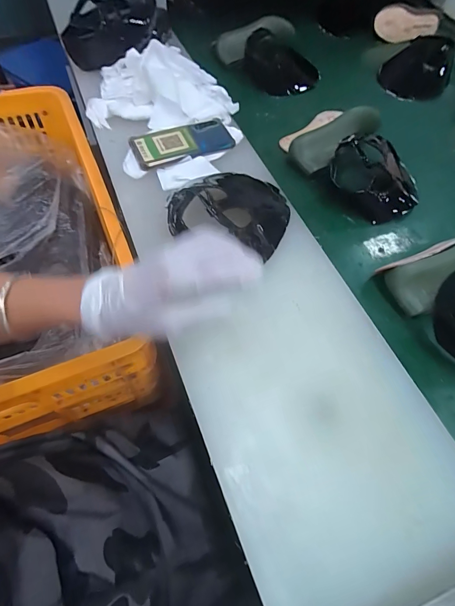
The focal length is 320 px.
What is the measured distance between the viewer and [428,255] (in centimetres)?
45.5

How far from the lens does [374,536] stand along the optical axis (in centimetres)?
29.4

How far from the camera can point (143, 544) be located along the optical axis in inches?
12.76

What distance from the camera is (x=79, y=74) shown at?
0.657 meters

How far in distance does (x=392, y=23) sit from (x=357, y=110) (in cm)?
49.7

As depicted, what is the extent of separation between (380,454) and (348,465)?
0.037 metres

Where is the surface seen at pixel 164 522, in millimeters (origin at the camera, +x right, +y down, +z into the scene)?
(-76, 265, 390)

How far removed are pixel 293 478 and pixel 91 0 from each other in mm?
856

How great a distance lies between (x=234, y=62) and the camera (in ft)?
2.464

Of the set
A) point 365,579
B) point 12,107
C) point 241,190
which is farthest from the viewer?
point 12,107

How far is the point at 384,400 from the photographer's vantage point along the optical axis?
1.203 feet

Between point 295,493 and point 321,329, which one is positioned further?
point 321,329

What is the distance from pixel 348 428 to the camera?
1.152 ft

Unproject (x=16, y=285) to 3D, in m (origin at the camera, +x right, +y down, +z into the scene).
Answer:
(-0.182, -0.015, 0.278)

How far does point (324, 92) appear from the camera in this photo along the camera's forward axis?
714 mm

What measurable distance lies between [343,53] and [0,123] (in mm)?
812

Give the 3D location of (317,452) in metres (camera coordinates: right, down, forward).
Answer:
(0.095, 0.157, 0.339)

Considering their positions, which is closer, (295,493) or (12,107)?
(295,493)

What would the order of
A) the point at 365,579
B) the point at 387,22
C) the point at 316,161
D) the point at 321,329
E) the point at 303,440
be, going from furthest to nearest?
the point at 387,22 > the point at 316,161 > the point at 321,329 > the point at 303,440 > the point at 365,579

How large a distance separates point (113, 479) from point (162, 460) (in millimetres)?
75

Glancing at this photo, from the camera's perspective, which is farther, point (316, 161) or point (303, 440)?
point (316, 161)

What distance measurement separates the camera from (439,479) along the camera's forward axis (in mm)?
325

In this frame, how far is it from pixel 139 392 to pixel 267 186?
1.315 feet
